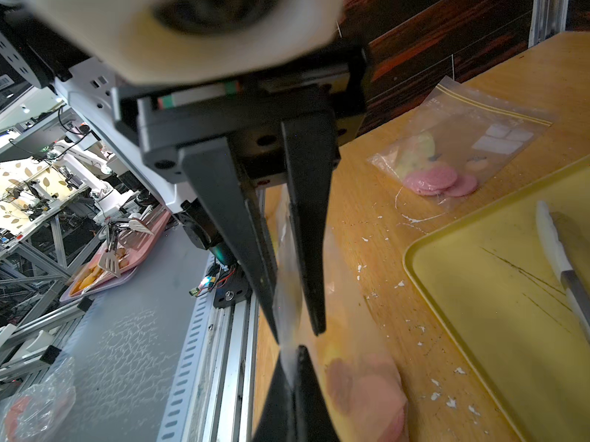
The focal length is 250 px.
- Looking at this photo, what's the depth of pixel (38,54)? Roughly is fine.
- about 9 inches
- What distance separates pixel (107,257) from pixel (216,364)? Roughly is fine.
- about 20 inches
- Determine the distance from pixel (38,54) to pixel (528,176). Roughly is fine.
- about 22 inches
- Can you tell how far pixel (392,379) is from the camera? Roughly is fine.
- about 9 inches
